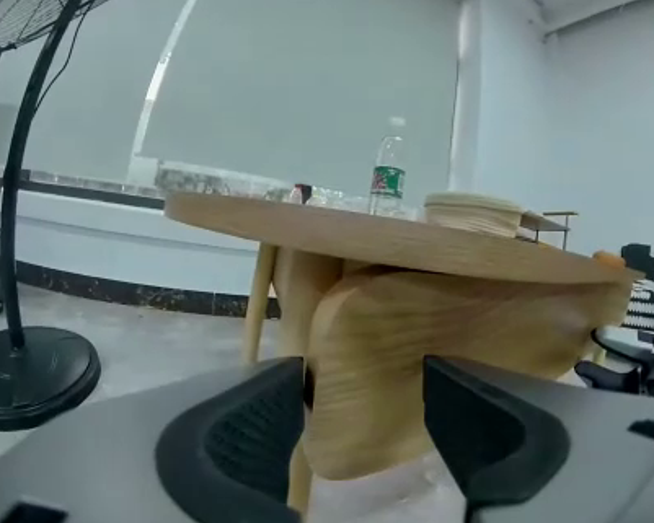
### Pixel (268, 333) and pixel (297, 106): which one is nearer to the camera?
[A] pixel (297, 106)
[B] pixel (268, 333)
B

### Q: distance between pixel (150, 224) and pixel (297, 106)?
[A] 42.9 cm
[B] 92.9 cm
B

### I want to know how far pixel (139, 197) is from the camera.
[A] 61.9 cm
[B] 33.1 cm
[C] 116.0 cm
C

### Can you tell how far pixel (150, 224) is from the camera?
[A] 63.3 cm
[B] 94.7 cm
B

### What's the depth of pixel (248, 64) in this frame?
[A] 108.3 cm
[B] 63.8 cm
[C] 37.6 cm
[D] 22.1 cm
A

